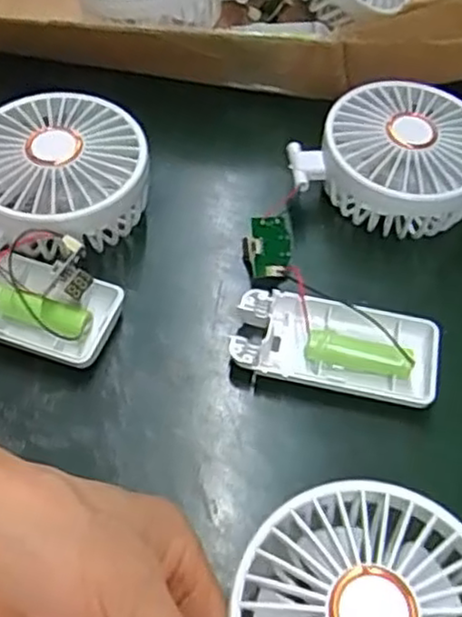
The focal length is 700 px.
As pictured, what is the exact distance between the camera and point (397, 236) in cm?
37.0

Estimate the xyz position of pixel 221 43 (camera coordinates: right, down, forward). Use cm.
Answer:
(-0.5, -14.7, 38.5)

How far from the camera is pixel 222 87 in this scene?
435 millimetres

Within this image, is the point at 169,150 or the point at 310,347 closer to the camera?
the point at 310,347

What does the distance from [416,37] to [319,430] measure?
0.748ft

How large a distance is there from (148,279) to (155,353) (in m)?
0.044

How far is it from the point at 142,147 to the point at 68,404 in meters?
0.130

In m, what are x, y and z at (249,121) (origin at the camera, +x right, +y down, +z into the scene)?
(0.011, -0.116, 0.429)

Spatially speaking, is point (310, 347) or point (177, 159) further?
point (177, 159)

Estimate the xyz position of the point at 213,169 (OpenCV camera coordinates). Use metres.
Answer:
(-0.010, -0.082, 0.410)

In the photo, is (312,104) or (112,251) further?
(312,104)

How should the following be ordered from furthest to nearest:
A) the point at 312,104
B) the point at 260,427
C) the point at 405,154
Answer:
the point at 312,104, the point at 405,154, the point at 260,427

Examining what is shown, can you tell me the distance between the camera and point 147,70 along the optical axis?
1.406 ft

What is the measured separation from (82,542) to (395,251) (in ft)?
0.775

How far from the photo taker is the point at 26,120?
35.6 cm

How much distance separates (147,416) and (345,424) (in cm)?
9.0

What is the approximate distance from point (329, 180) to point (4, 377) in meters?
0.191

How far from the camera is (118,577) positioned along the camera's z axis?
19.9cm

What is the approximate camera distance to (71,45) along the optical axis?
413mm

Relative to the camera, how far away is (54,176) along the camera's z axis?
1.111 ft

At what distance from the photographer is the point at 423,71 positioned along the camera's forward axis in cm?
40.2

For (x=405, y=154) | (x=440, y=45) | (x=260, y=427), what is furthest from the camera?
(x=440, y=45)

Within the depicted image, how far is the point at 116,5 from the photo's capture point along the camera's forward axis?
0.401m
